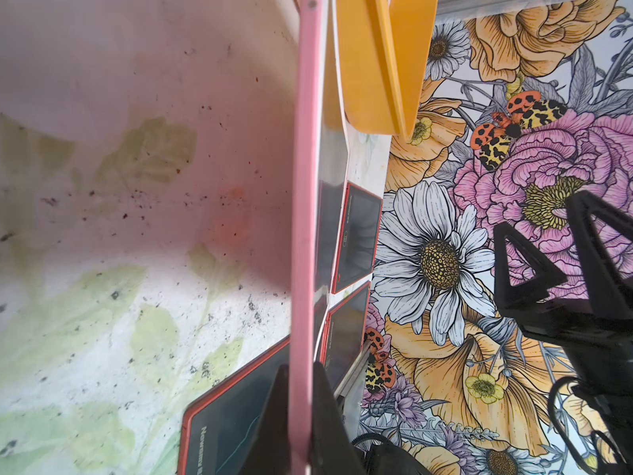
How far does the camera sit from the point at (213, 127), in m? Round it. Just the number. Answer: 0.15
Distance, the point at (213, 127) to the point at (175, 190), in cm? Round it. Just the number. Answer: 4
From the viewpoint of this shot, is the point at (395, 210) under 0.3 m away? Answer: No.
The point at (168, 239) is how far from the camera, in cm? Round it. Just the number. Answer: 13
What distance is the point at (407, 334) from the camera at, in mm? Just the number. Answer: 657
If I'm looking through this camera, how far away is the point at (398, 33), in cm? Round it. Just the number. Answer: 37
